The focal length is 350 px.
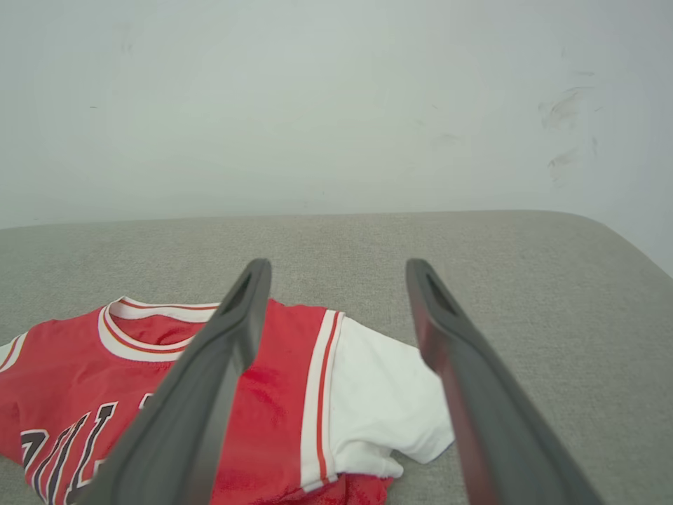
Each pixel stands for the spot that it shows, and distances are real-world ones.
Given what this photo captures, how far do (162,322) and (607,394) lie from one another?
365 millimetres

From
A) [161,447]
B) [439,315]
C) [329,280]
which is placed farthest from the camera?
[329,280]

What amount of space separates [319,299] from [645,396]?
26.7 cm

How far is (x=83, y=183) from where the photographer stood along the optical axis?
0.694 meters

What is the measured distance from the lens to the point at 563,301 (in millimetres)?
326

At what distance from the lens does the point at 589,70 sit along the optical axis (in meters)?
0.525

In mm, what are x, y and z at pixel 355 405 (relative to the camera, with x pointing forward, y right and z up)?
(240, 13, -107)

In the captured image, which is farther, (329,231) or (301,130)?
(301,130)

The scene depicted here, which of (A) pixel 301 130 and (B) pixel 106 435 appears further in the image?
(A) pixel 301 130

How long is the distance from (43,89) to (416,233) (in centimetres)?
71.7

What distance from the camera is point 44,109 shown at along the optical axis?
61.8 cm

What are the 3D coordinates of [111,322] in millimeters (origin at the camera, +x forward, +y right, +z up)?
(306, -204, -64)

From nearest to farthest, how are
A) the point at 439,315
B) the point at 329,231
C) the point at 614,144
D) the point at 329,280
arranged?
the point at 439,315
the point at 329,280
the point at 329,231
the point at 614,144

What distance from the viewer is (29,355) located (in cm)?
28.1

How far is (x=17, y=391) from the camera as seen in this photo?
0.761ft

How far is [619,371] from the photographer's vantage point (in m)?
0.260

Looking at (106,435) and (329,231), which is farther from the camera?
(329,231)

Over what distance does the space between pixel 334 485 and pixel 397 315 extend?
0.157 metres

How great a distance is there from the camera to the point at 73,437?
0.202 metres

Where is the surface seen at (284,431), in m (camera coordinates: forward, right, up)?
(0.221, -0.033, -0.115)

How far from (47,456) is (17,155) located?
2.466 feet

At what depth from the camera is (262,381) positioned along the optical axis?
0.258 m

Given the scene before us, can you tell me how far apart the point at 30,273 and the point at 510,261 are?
58.3 cm
